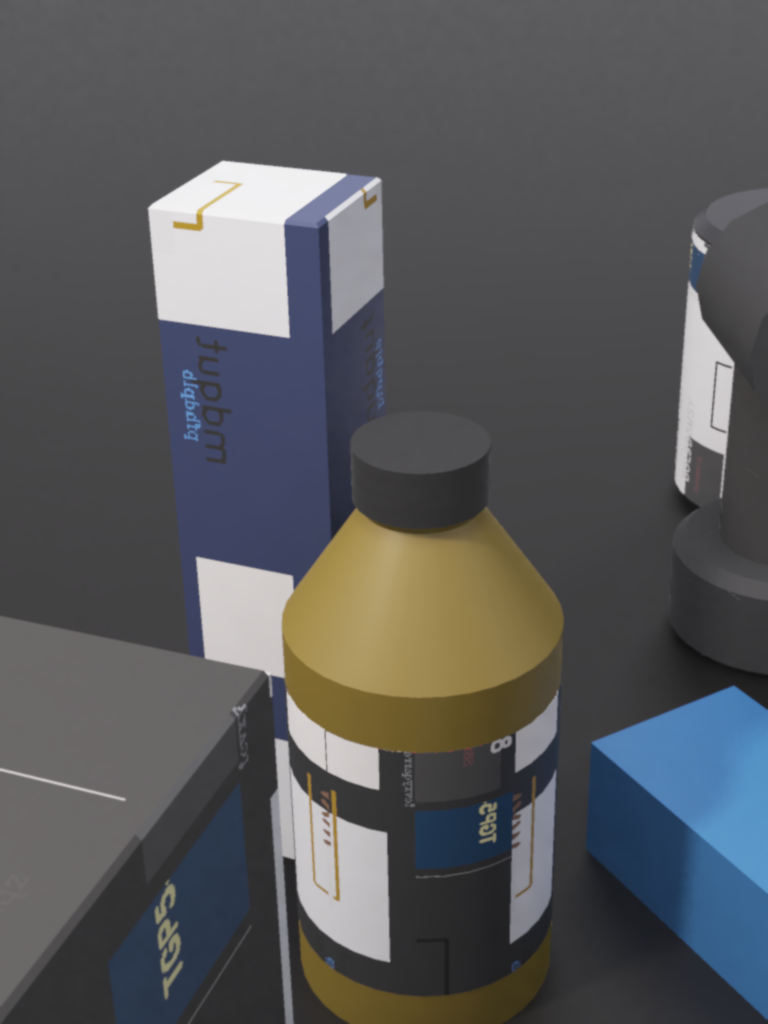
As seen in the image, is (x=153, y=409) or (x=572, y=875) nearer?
(x=572, y=875)

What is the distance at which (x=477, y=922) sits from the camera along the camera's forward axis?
374mm

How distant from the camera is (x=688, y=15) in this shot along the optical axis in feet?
4.47

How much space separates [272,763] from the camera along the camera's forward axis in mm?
234

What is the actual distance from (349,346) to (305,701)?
8.4cm

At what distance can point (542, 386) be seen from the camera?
0.72 m

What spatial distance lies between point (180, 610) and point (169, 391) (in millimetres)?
184

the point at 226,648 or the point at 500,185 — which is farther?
the point at 500,185

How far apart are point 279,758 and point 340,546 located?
0.10 metres

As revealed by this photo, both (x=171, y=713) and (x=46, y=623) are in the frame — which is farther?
(x=46, y=623)

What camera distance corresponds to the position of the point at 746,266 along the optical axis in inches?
18.95

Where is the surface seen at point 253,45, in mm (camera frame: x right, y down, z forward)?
(-104, -372, 1298)

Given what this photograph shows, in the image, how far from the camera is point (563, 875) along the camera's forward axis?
44.0 cm

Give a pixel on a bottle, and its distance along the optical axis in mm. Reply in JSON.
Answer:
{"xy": [423, 740], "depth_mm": 346}

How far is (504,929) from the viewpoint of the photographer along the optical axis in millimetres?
379

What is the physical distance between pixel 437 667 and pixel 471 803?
0.04 meters

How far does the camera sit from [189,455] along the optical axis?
1.299 ft

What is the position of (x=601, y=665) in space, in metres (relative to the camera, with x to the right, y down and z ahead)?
(0.070, 0.050, 0.527)
